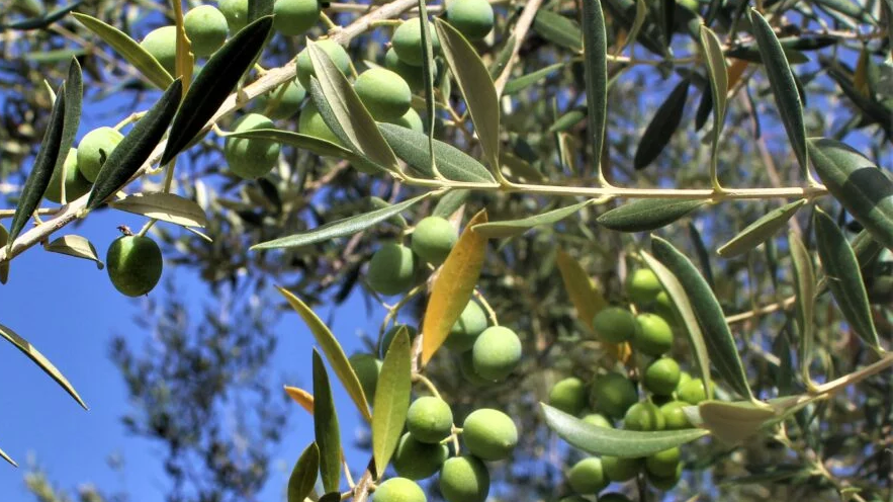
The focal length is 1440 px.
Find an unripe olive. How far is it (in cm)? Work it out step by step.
Pixel: (251, 149)
Edges: (248, 178), (254, 111)
Size in the image = √((254 - 248)² + (178 - 111)²) = 67 px
Real size ≈ 2.0 cm
Depth = focal length · real size / size in the image = 1440 · 2.0 / 67 = 43.0 cm
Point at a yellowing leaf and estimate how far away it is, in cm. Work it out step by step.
Pixel: (453, 286)
Edges: (422, 362), (484, 210)
Size in the image = √((484 - 422)² + (362 - 210)²) = 164 px
Real size ≈ 4.9 cm
Depth = focal length · real size / size in the image = 1440 · 4.9 / 164 = 43.0 cm
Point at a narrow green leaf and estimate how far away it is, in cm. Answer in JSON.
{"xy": [595, 65], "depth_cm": 41.2}
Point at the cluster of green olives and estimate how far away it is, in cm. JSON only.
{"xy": [629, 397], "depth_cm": 52.3}
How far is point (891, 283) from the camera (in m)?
0.550
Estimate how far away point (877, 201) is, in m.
0.393
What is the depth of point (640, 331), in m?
0.531
